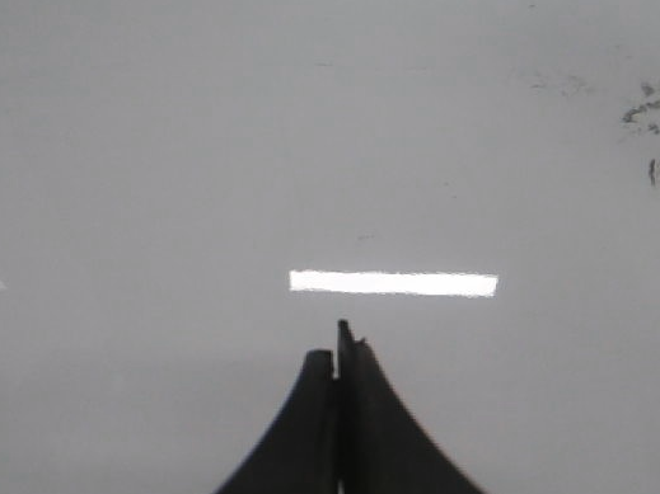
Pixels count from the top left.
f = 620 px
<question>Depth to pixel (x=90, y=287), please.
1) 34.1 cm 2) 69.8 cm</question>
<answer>1</answer>
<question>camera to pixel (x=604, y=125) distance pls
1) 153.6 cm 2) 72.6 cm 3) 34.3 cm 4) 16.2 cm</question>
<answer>3</answer>
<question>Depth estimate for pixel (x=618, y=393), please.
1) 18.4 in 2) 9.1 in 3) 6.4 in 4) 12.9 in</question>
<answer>4</answer>
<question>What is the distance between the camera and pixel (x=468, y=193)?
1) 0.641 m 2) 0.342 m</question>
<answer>2</answer>
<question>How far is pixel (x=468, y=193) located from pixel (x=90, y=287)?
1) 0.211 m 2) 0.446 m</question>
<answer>1</answer>
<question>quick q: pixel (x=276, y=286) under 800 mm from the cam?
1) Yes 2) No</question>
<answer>1</answer>
